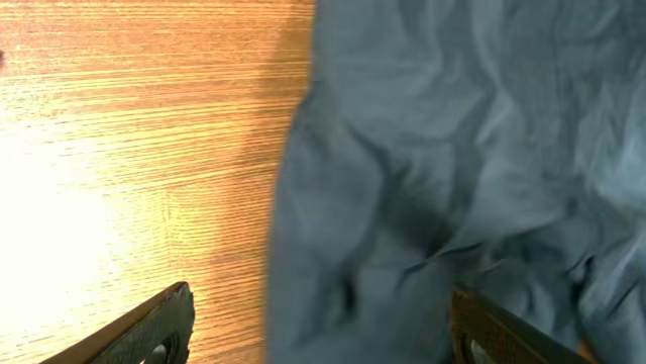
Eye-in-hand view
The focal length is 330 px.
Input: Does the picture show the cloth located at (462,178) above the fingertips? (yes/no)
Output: Yes
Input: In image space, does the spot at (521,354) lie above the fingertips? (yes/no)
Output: No
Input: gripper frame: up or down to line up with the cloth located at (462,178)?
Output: Down
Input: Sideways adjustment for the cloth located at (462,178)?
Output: Right 10.6 cm
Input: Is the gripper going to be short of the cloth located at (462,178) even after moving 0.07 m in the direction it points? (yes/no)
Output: Yes
